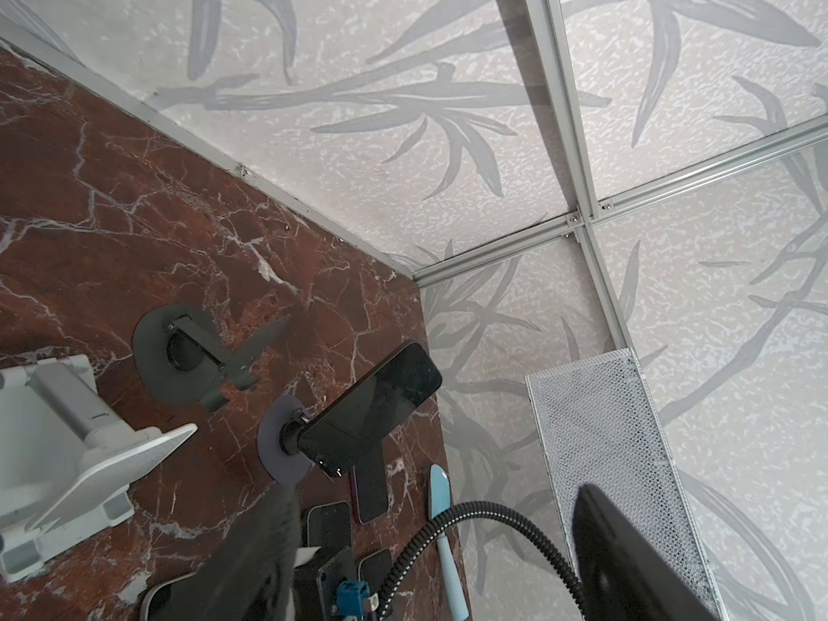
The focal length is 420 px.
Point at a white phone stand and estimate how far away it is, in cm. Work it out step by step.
Position in the image: (58, 451)
Endpoints: (63, 358), (103, 528)
Size in the image = sqrt((103 - 63)^2 + (528 - 358)^2) = 175 px
Actual size ≈ 10.8 cm
Depth = focal length * actual size / size in the image = 420 * 10.8 / 175 = 25.9 cm
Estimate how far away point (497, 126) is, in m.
0.582
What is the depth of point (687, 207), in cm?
77.3
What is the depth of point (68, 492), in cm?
20.6
